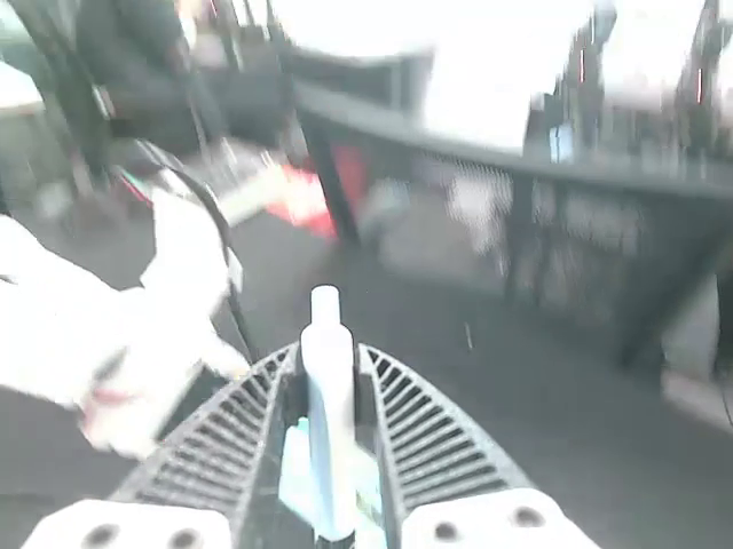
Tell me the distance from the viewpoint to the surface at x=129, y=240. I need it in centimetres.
69.7 cm.
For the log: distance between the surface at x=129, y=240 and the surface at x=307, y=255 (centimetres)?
24.1 cm.
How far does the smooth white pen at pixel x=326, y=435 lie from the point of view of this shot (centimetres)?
12.7 cm.
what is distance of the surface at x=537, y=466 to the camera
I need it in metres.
0.417 m.
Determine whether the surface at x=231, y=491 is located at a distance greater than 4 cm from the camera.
Yes.
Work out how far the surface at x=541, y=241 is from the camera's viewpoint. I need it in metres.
0.536 m.
